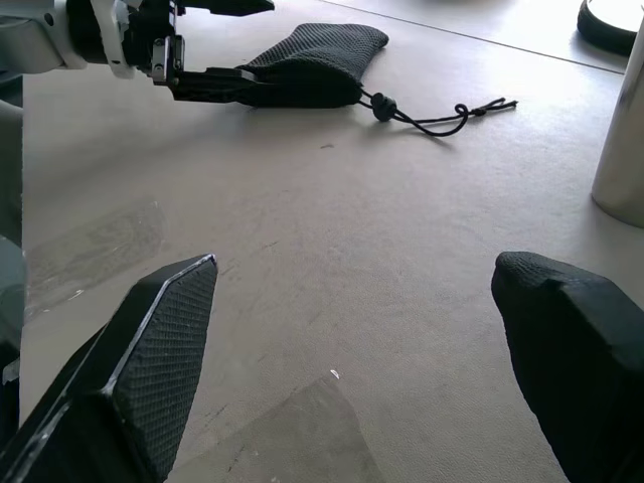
distance from camera to the spot at pixel (351, 291) (mm):
169
distance camera to the spot at pixel (548, 297) (mm):
72
greater camera distance (the spot at pixel (301, 122), the spot at pixel (64, 323)):
spot at pixel (301, 122)
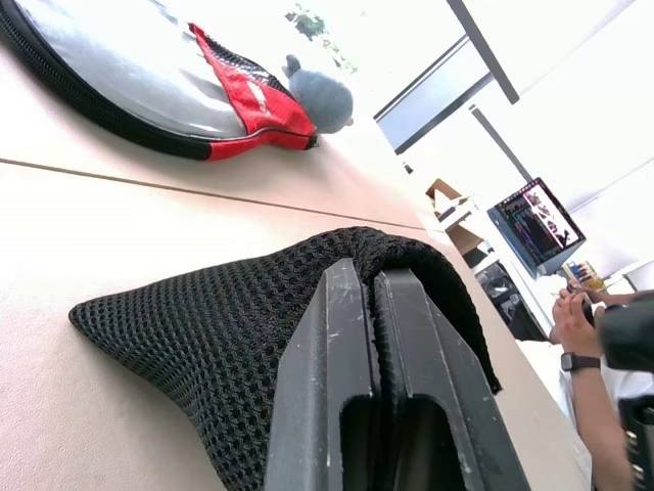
distance from camera to the spot at pixel (150, 360) (mm):
118
distance camera to the spot at pixel (237, 418) (mm):
91
greater camera distance (the spot at pixel (316, 89), the spot at pixel (64, 414)):
spot at pixel (316, 89)
